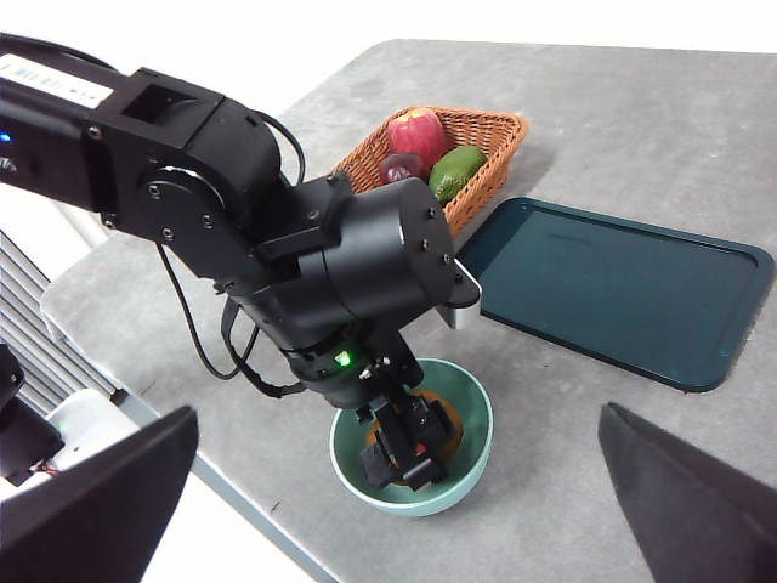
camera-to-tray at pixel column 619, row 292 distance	49 cm
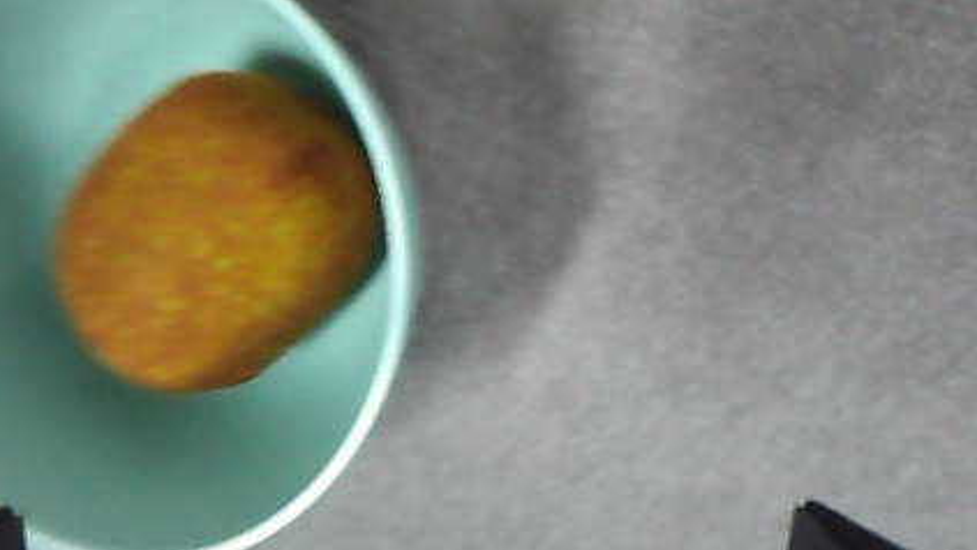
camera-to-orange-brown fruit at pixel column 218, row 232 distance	20 cm
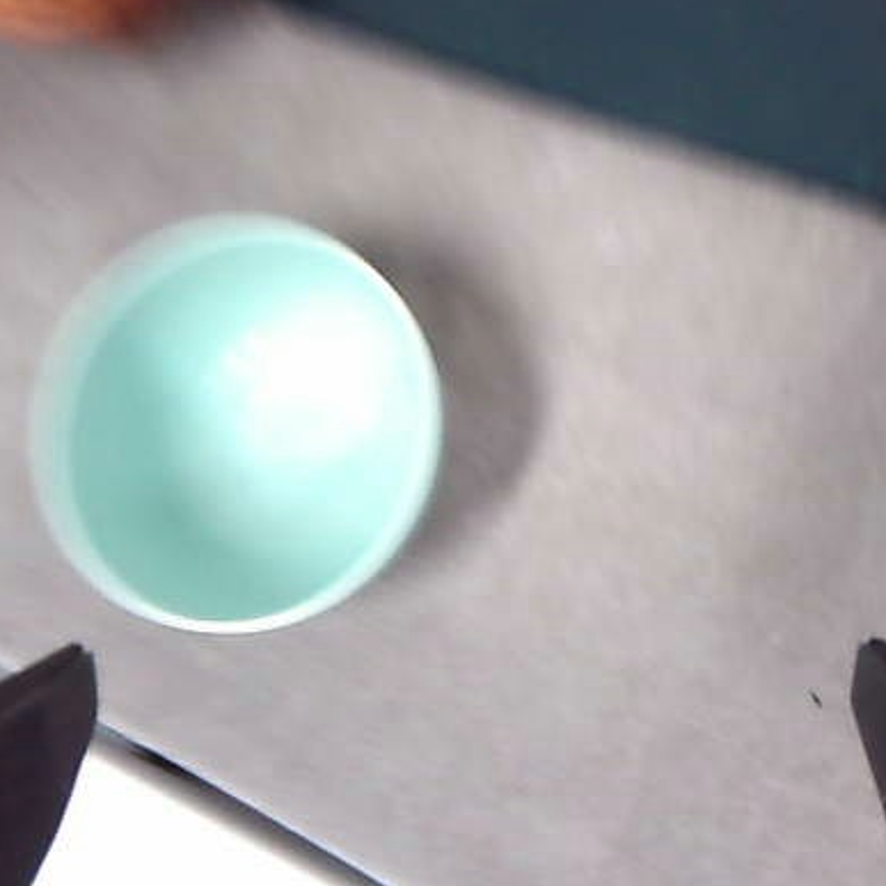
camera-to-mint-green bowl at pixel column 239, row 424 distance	35 cm
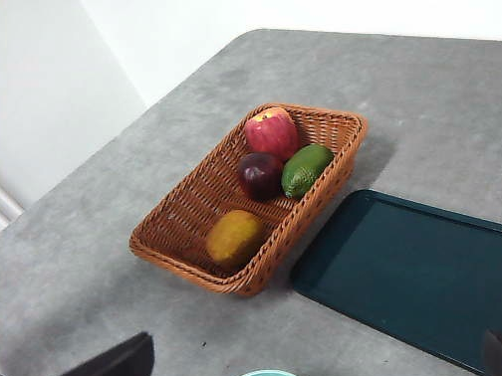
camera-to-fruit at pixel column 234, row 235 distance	50 cm
